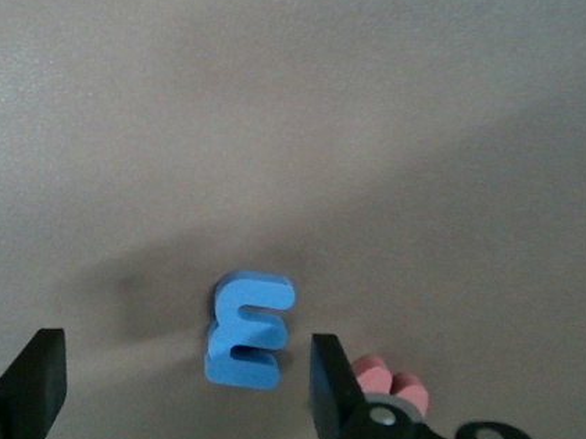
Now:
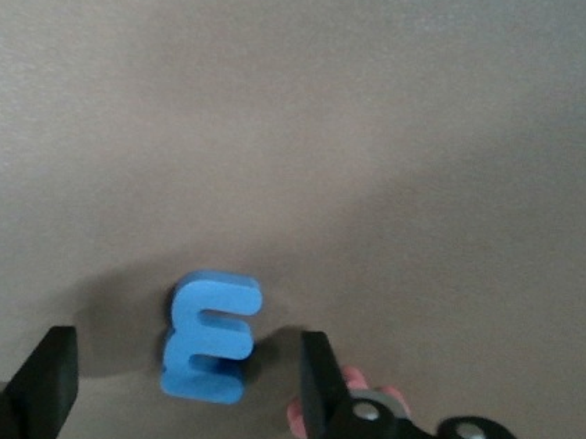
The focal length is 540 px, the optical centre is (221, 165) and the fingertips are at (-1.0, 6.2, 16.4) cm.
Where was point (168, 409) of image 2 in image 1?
[212, 395]
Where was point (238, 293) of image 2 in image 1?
[273, 290]
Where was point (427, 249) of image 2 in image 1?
[439, 248]
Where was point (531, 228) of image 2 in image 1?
[532, 228]
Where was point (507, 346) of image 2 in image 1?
[514, 335]
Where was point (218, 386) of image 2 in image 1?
[257, 374]
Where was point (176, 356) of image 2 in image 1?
[219, 347]
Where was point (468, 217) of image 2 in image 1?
[476, 219]
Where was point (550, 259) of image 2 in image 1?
[550, 255]
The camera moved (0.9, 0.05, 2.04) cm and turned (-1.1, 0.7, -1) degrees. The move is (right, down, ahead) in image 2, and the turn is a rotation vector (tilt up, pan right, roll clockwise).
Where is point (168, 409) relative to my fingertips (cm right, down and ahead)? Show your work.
In image 1: (212, 395)
Lens distortion: small
With the camera's turn undone = (212, 395) rotated by (1.1, -0.7, 1) degrees = (202, 383)
Shift in x = 202 − 168 = 34 px
Pixels from centre = 202 − 221 = -19 px
Depth = (focal length × move right − pixels from centre × move ahead) / shift = (540 × 0.9 − (-19) × 2.04) / 34 = (486 − (-38.76)) / 34 = 524.76 / 34 = 15.4 cm
Right of the camera = (x − centre x) × depth / focal length = (168 − 221) × 15.4 / 540 = -1.5 cm
Down from the camera = (y − centre y) × depth / focal length = (409 − 165) × 15.4 / 540 = 7.0 cm
From the fingertips = (right, down, depth) − fingertips = (-1.5, 7.0, 15.4) − (-1.0, 6.2, 16.4) = (-0.5, 0.8, -1.0) cm
Between the fingers? yes
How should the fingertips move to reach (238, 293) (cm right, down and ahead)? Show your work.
In image 1: (273, 290)
Lens distortion: small
With the camera's turn undone = (273, 290) rotated by (1.1, -0.7, 1) degrees = (264, 280)
Shift in x = 264 − 238 = 26 px
Pixels from centre = 264 − 221 = 43 px
Depth = (focal length × move right − pixels from centre × move ahead) / shift = (540 × 0.9 − 43 × 2.04) / 26 = (486 − 87.72) / 26 = 398.28 / 26 = 15.3 cm
Right of the camera = (x − centre x) × depth / focal length = (238 − 221) × 15.3 / 540 = 0.5 cm
Down from the camera = (y − centre y) × depth / focal length = (293 − 165) × 15.3 / 540 = 3.6 cm
From the fingertips = (right, down, depth) − fingertips = (0.5, 3.6, 15.3) − (-1.0, 6.2, 16.4) = (1.5, -2.6, -1.1) cm
Between the fingers? no
